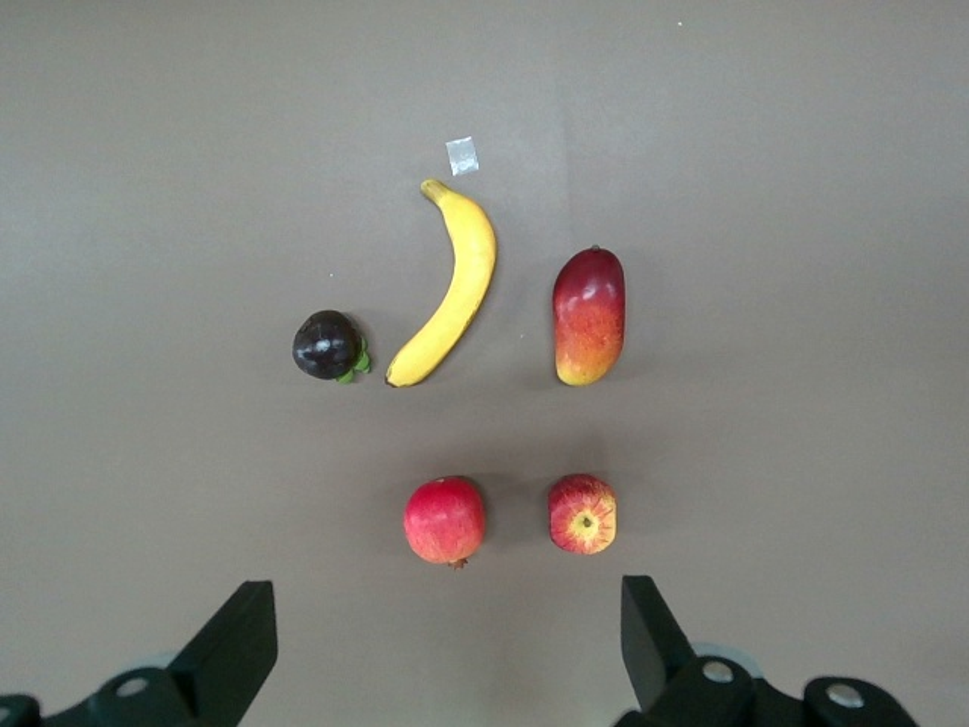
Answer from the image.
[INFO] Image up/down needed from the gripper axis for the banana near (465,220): Up.
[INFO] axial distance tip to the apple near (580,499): 0.359m.
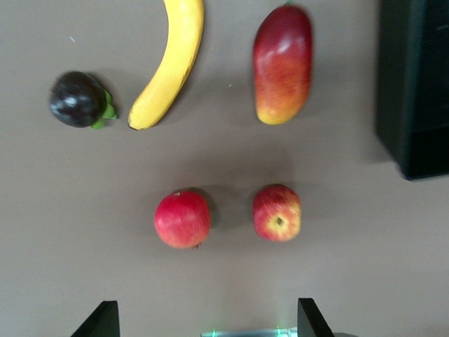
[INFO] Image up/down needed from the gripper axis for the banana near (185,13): Up.
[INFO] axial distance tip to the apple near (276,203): 0.225m.
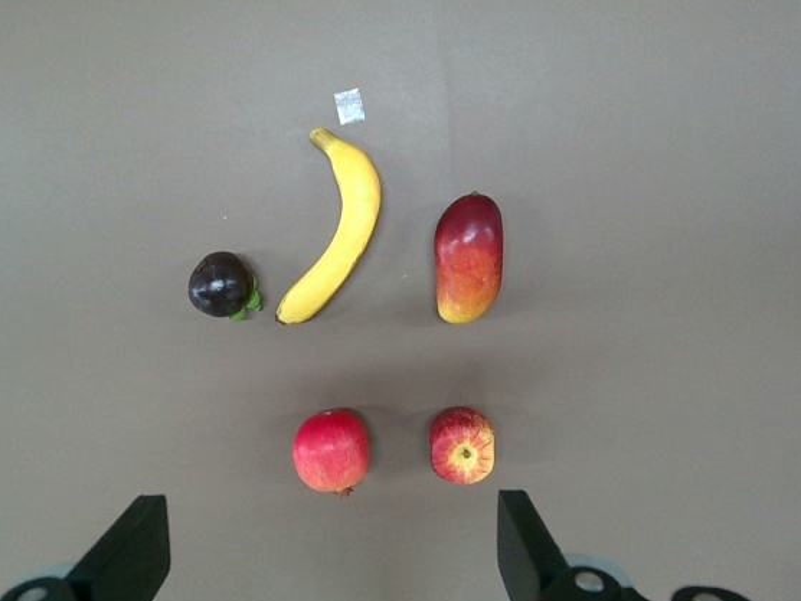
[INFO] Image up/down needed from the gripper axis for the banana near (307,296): Up.
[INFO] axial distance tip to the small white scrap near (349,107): 0.385m.
